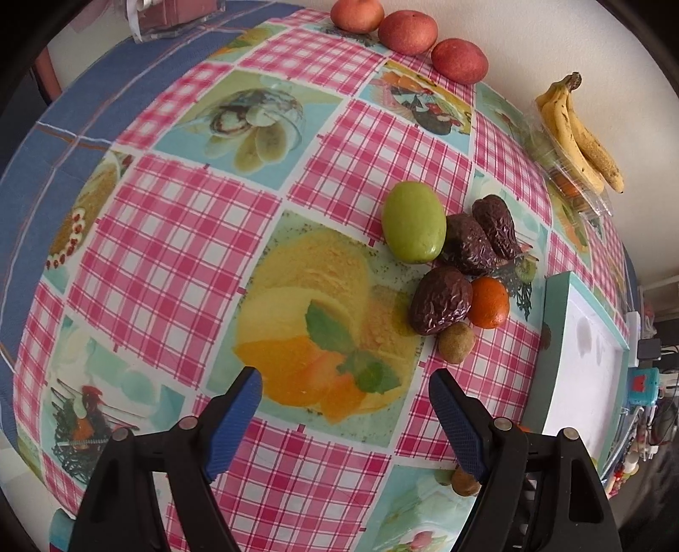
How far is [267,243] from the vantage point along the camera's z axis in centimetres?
14.2

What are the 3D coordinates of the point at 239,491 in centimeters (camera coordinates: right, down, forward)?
(-6.1, 11.2, 11.2)

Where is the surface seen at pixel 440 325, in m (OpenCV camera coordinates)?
(0.055, 0.015, 0.141)

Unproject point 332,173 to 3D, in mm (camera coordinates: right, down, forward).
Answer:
(-7, -84, 160)

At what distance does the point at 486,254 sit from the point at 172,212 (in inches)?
7.96

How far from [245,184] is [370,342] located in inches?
4.84

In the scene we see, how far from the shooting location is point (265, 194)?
14.6 centimetres

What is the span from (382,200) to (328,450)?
0.160m

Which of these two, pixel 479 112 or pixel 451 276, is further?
pixel 479 112

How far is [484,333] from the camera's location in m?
0.172

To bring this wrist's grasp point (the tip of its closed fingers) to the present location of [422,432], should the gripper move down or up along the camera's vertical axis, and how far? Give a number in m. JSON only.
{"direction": "down", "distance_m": 0.051}

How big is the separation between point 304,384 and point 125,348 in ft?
0.362

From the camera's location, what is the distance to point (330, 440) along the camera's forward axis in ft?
0.436

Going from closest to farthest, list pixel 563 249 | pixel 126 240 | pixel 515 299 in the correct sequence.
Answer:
pixel 126 240 → pixel 515 299 → pixel 563 249

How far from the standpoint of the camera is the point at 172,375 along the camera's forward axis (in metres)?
0.117

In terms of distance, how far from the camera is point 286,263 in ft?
0.470

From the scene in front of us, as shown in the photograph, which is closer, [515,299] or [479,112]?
[515,299]

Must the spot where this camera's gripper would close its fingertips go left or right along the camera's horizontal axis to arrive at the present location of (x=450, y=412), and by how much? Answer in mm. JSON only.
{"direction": "right", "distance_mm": 38}

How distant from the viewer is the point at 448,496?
144mm

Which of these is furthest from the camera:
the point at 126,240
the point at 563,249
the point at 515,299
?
the point at 563,249

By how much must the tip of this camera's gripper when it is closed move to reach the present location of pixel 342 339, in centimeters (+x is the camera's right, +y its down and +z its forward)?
(0.0, -1.2, 1.4)

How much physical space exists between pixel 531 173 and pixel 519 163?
0.074 feet

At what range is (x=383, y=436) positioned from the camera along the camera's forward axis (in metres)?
0.141

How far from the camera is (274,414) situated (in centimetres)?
12.8

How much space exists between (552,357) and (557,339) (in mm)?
16

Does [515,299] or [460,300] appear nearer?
[460,300]

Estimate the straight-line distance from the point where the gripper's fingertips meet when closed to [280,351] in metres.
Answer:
0.035
